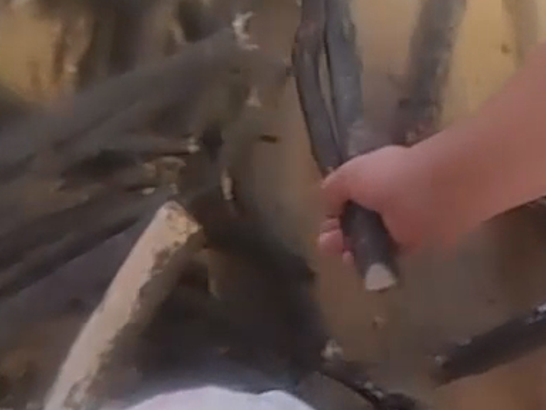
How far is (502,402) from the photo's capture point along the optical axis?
0.733 m

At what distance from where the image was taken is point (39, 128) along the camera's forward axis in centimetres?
68.6

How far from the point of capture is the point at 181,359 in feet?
2.199

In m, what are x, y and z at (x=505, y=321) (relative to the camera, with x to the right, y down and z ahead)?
(0.199, 0.099, 0.740)

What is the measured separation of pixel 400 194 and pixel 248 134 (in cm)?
25.5

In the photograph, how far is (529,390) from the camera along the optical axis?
28.87 inches

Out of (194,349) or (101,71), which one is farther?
(101,71)

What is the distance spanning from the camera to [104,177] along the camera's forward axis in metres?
0.690

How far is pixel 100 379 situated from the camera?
640 mm

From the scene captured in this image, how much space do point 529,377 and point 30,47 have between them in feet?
1.741

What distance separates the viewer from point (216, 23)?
79.2cm

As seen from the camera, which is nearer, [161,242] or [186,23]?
[161,242]

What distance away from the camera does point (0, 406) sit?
0.681m

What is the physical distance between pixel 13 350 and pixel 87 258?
110 mm

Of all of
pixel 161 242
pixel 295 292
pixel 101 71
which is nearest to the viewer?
pixel 161 242

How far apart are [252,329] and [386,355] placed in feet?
0.380

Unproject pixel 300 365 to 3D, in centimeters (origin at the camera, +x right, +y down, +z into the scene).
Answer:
(2.2, 12.6, 68.1)

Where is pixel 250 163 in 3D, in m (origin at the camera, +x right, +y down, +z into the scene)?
(-0.020, -0.037, 0.758)

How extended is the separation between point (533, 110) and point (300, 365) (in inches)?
12.52

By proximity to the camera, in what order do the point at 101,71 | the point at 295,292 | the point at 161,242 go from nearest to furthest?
the point at 161,242
the point at 295,292
the point at 101,71

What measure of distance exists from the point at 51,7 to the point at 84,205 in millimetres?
206

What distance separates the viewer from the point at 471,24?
85.3 cm
